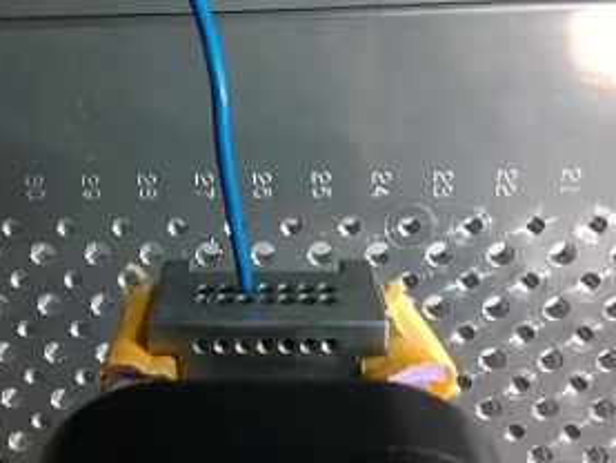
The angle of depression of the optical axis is 71°.
